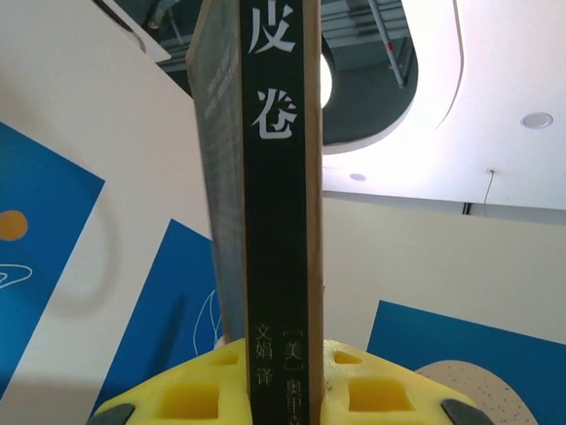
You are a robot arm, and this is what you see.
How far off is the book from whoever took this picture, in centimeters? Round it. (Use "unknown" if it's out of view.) The book sits about 6 cm away.
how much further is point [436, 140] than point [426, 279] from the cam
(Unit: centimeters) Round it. It's 178 cm farther away.
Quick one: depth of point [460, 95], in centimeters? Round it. I'd estimate 202 cm.
